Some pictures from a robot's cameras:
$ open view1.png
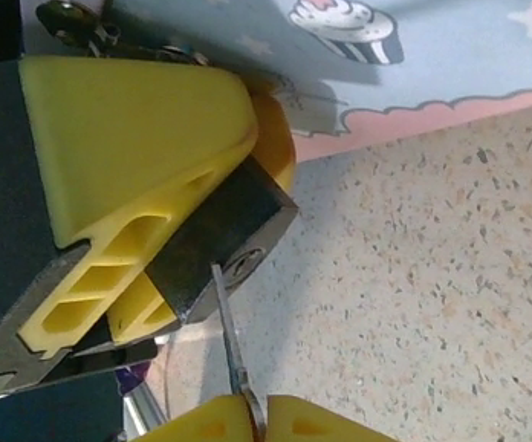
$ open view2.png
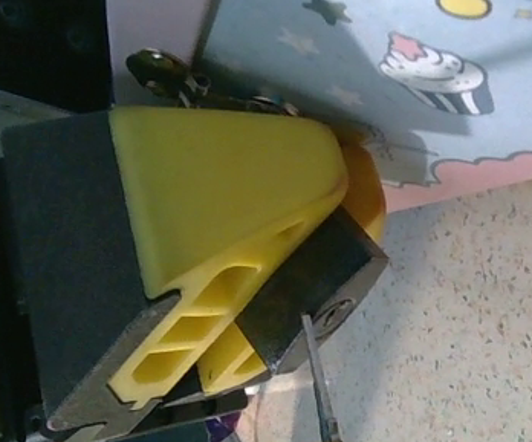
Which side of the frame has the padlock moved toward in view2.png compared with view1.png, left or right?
Right
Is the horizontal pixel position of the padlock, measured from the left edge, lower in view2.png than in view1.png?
No
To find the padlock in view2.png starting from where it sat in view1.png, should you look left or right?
Right
